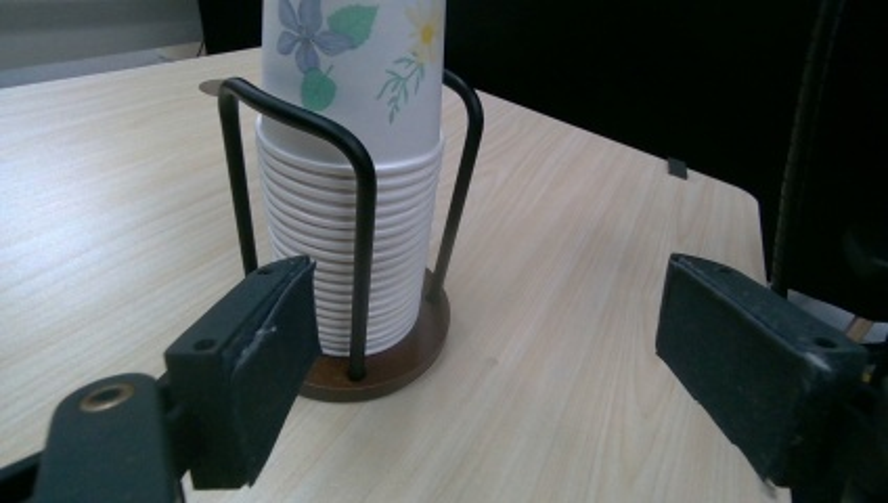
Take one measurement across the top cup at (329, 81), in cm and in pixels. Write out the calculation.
Physical size ≈ 5.8 cm
Edges: (264, 81), (440, 81)
Apparent size = 440 − 264 = 176 px
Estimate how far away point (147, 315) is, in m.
0.22
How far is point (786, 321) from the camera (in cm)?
7.0
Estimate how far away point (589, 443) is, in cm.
21.6
